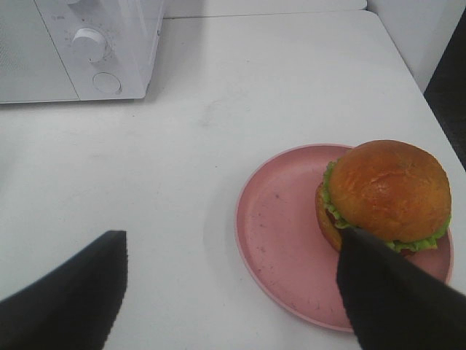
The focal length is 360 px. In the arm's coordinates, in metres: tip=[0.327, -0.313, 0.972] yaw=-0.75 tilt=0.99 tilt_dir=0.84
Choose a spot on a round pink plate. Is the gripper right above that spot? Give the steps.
Round pink plate: at (280, 240)
Spot straight below the gripper: below the image
Offset right in the image ≈ 0.047 m
Offset up in the image ≈ 0.107 m
Image right, in the arm's axes = (cos(yaw), sin(yaw)) = (cos(-0.75), sin(-0.75)) = (0.732, -0.682)
Image up, in the arm's axes = (-sin(yaw), cos(yaw)) = (0.682, 0.732)
Move = offset right * image right + offset up * image up = 0.047 * (0.732, -0.682) + 0.107 * (0.682, 0.732) = (0.107, 0.046) m
Target = tip + move = (0.327, -0.313) + (0.107, 0.046) = (0.434, -0.267) m
Length of the move = sqrt(0.107^2 + 0.046^2) = 0.116 m
Lined up (within 0.02 m)? 0.116 >= 0.02, so no
